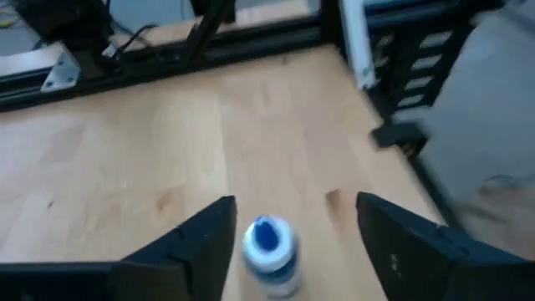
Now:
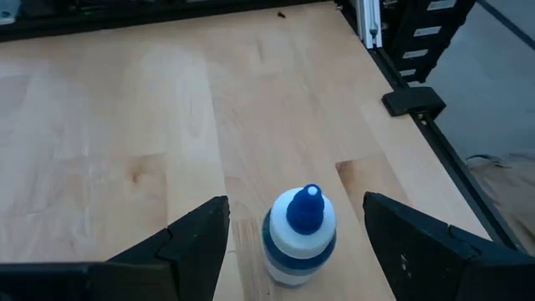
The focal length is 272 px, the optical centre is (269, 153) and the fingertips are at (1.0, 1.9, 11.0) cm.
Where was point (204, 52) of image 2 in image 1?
[218, 98]
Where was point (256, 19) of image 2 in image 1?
[264, 66]
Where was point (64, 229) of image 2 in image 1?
[107, 248]
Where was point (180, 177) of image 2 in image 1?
[195, 206]
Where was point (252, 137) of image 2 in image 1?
[254, 172]
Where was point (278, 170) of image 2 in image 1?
[275, 200]
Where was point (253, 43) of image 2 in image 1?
[259, 88]
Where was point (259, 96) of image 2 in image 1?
[262, 135]
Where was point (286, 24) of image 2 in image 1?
[290, 69]
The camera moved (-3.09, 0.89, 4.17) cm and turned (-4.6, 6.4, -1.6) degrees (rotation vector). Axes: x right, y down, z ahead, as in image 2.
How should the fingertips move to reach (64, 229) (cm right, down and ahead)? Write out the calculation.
Same point in image 1: (107, 248)
Lens distortion: small
Corrected for the turn = (107, 248) rotated by (4.6, -6.4, 1.6) degrees = (65, 225)
Shift in y = 225 - 229 = -4 px, too small to triangulate
Depth by eye ≈ 18.7 cm
Right of the camera ≈ -14.3 cm
Down from the camera ≈ 5.3 cm
From the fingertips = (right, down, depth) - fingertips = (-14.3, 5.3, 18.7) - (1.0, 1.9, 11.0) = (-15.3, 3.4, 7.7) cm
Between the fingers? no
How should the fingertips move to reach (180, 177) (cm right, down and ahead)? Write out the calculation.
Same point in image 1: (195, 206)
Lens distortion: small
Corrected for the turn = (195, 206) rotated by (4.6, -6.4, 1.6) degrees = (161, 183)
Shift in x = 161 - 180 = -19 px
Pixels from centre = 161 - 269 = -108 px
Depth = (focal length × move right - pixels from centre × move ahead) / shift = (272 × (-3.09) - (-108) × 4.17) / (-19) = (-840.48 - (-450.36)) / (-19) = -390.12 / (-19) = 20.5 cm
Right of the camera = (x - centre x) × depth / focal length = (180 - 269) × 20.5 / 272 = -6.7 cm
Down from the camera = (y - centre y) × depth / focal length = (177 - 153) × 20.5 / 272 = 1.8 cm
From the fingertips = (right, down, depth) - fingertips = (-6.7, 1.8, 20.5) - (1.0, 1.9, 11.0) = (-7.7, -0.1, 9.5) cm
Between the fingers? no
